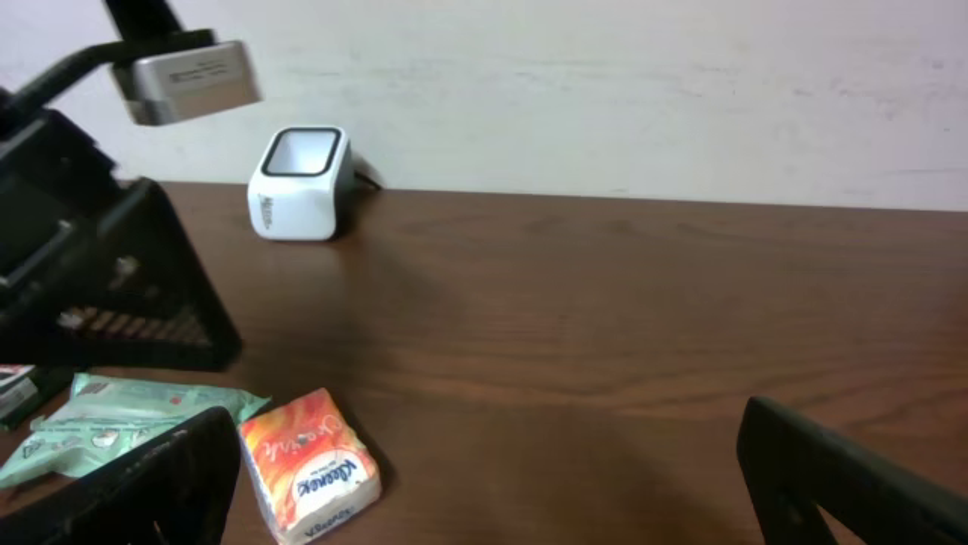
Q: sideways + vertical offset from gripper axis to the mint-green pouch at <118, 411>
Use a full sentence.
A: The in-plane displacement from the gripper axis to the mint-green pouch at <118, 411> amounts to 20.5 centimetres left and 11.5 centimetres down.
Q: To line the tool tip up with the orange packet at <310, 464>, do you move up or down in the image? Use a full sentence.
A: To point right at the orange packet at <310, 464>, the image-frame shift for the gripper is down.
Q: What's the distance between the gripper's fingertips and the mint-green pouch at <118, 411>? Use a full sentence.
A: From the fingertips, the distance to the mint-green pouch at <118, 411> comes to 27.5 centimetres.
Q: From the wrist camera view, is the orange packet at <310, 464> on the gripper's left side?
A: yep
